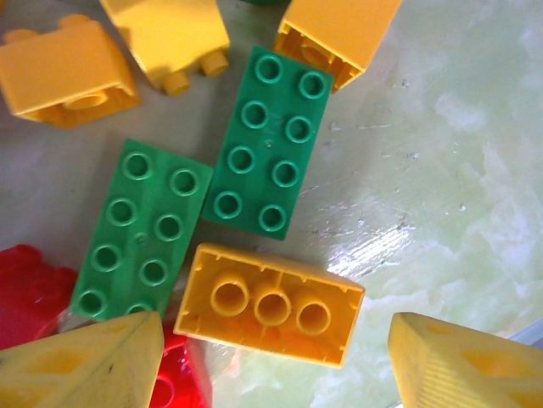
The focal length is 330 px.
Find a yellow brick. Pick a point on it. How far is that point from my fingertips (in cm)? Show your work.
Where the fingertips would meet: pixel (275, 308), depth ≈ 9.5 cm
Yellow brick: pixel (271, 281), depth ≈ 12.3 cm
Forward = object depth - fingertip depth = 12.3 - 9.5 = 2.8 cm
Right of the fingertips ≈ -0.1 cm
Down from the fingertips ≈ -0.1 cm
Total distance = √(forward² + right² + down²) = √(2.8² + (-0.1)² + (-0.1)²) = 2.8 cm
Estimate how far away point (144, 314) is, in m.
0.086
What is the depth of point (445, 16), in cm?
14.5
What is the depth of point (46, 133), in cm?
12.5
